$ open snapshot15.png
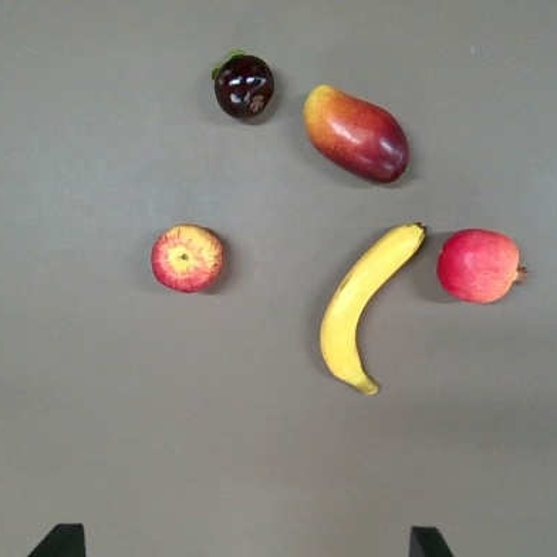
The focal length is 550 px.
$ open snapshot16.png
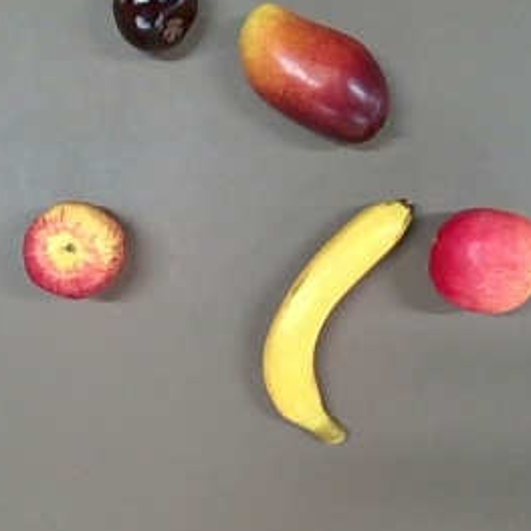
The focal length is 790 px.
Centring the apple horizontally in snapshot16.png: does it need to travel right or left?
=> right
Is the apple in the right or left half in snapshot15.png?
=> left
